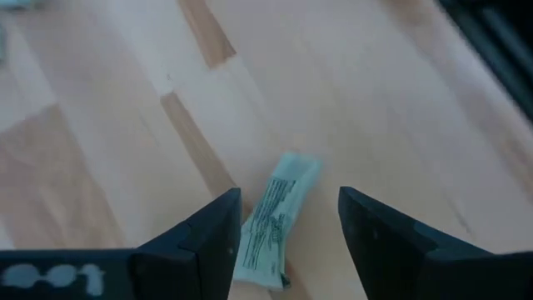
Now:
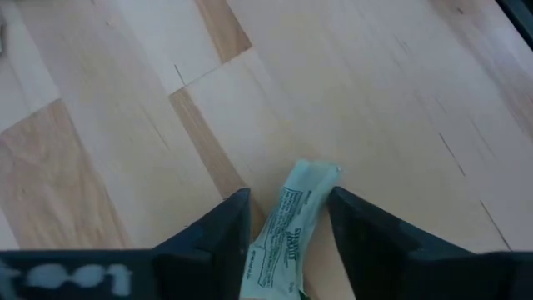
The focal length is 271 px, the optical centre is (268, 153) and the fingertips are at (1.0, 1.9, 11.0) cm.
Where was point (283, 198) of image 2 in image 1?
[269, 187]
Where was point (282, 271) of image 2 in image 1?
[266, 254]
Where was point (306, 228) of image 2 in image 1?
[290, 214]
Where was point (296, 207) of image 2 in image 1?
[280, 194]
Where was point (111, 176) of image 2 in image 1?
[106, 176]
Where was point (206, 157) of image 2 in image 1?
[196, 157]
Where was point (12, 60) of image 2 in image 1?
[12, 66]
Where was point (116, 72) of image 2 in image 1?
[110, 78]
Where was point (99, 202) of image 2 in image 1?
[94, 202]
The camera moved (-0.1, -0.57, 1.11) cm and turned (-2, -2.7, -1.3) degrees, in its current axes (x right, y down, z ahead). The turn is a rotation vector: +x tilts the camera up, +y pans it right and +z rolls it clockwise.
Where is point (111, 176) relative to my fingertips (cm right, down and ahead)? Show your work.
In image 1: (106, 176)
Lens distortion: small
Corrected for the turn = (106, 176) rotated by (2, 2.7, 1.3) degrees = (123, 163)
Shift in y = 163 - 176 = -13 px
Pixels from centre = 163 - 153 = 10 px
Depth = (focal length * move down - pixels from centre * move ahead) / shift = (271 * (-0.57) - 10 * 1.11) / (-13) = (-154.47 - 11.1) / (-13) = -165.57 / (-13) = 12.7 cm
Right of the camera = (x - centre x) * depth / focal length = (111 - 268) * 12.7 / 271 = -7.4 cm
Down from the camera = (y - centre y) * depth / focal length = (176 - 153) * 12.7 / 271 = 1.1 cm
Offset = (right, down, depth) - fingertips = (-7.4, 1.1, 12.7) - (1.0, 1.9, 11.0) = (-8.4, -0.8, 1.7) cm
Would closing now pinch that exact spot? no
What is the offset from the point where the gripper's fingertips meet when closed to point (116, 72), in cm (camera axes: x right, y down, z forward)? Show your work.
In image 1: (110, 78)
Lens distortion: small
Corrected for the turn = (110, 78) rotated by (2, 2.7, 1.3) degrees = (127, 66)
Shift in x = 127 - 116 = 11 px
Pixels from centre = 127 - 268 = -141 px
Depth = (focal length * move right - pixels from centre * move ahead) / shift = (271 * (-0.1) - (-141) * 1.11) / 11 = (-27.1 - (-156.51)) / 11 = 129.41 / 11 = 11.8 cm
Right of the camera = (x - centre x) * depth / focal length = (116 - 268) * 11.8 / 271 = -6.6 cm
Down from the camera = (y - centre y) * depth / focal length = (72 - 153) * 11.8 / 271 = -3.5 cm
Offset = (right, down, depth) - fingertips = (-6.6, -3.5, 11.8) - (1.0, 1.9, 11.0) = (-7.6, -5.4, 0.8) cm
Would closing now pinch that exact spot? no
